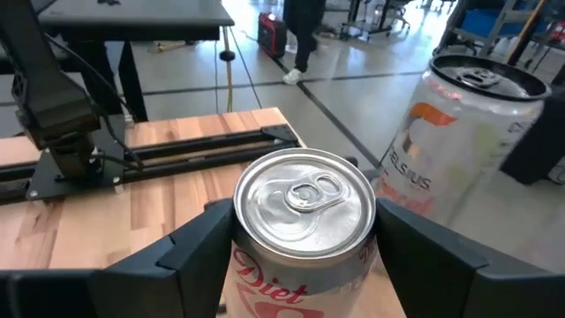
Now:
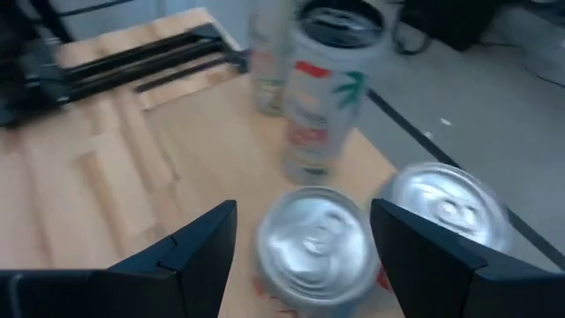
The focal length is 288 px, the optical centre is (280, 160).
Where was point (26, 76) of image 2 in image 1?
[92, 151]
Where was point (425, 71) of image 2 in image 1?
[487, 200]
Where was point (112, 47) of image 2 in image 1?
[182, 132]
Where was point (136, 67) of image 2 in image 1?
[201, 157]
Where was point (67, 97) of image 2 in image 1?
[120, 178]
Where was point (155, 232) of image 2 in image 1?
out of view
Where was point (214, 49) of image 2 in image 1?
hidden
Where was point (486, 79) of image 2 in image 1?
[564, 220]
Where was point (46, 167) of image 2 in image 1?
[66, 259]
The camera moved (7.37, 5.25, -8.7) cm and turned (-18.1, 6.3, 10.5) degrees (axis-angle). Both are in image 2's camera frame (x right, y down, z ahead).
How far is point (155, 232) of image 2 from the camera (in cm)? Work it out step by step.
Match in image 1: out of view, so can't triangulate
Depth by eye ≈ 40.1 cm
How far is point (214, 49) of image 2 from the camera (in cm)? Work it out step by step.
Match in image 1: hidden, so can't triangulate
Depth by eye ≈ 61.9 cm
